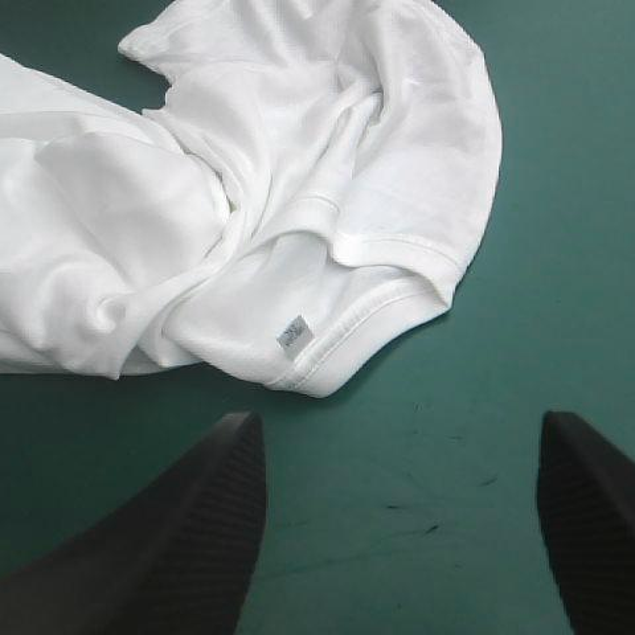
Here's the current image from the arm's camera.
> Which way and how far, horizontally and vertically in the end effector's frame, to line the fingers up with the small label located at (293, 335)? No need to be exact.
left by 5 cm; down by 6 cm
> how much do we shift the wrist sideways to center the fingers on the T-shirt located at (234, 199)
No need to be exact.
left by 9 cm
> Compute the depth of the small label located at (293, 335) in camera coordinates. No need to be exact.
32 cm
